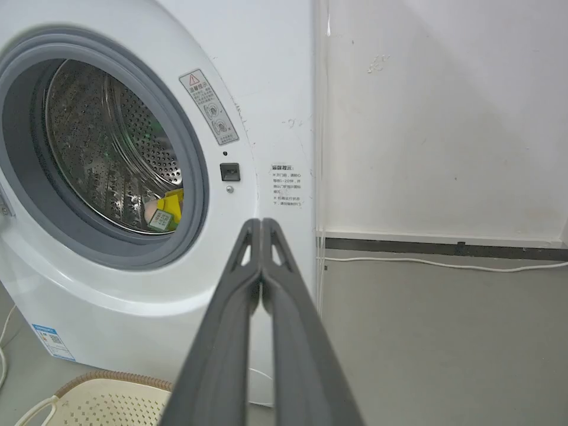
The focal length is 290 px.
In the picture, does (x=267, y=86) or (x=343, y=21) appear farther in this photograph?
(x=343, y=21)

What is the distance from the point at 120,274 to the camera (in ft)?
1.481

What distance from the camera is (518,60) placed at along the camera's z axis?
65.0 cm

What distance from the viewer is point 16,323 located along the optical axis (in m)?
0.735

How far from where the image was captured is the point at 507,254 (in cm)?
85.7

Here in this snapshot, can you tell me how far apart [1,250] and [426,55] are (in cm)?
94.8

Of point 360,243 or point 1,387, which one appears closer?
point 1,387

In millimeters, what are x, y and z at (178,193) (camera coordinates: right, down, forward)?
(-218, -41, 580)

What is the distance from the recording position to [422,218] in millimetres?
862

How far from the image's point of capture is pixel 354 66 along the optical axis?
2.315 feet

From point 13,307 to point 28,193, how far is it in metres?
0.630

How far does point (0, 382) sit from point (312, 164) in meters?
0.863

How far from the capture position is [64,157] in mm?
463

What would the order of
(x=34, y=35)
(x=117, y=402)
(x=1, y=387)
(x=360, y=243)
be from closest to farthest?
(x=34, y=35)
(x=117, y=402)
(x=1, y=387)
(x=360, y=243)

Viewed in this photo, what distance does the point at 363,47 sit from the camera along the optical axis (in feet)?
2.242

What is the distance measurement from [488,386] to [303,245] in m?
0.530

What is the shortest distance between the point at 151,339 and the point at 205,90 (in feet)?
1.414

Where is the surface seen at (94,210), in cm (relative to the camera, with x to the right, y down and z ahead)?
(-35.6, -0.5, 50.8)

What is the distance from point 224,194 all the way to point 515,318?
75.2cm

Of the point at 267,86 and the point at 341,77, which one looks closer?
the point at 267,86

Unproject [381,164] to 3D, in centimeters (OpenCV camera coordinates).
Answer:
(26.2, -13.1, 81.2)

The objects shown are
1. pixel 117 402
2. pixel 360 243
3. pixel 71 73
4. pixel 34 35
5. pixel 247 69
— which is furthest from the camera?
pixel 360 243

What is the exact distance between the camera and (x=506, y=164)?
0.759 m
